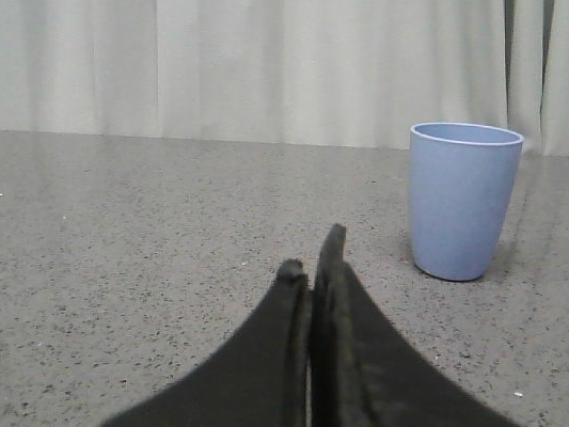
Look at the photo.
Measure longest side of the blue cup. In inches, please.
Around 4.8 inches long.
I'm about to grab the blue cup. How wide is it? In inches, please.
Just about 2.7 inches.
